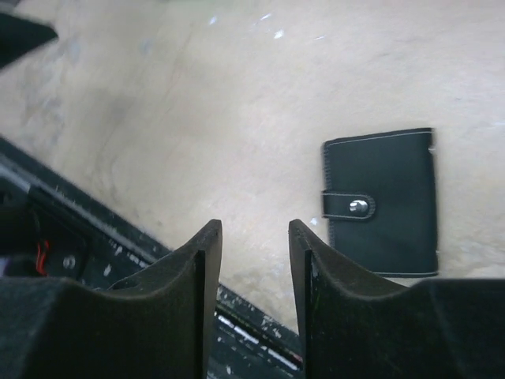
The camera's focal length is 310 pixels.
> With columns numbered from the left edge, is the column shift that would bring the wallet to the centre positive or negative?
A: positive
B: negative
B: negative
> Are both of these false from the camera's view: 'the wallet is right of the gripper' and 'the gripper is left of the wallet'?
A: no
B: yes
A: no
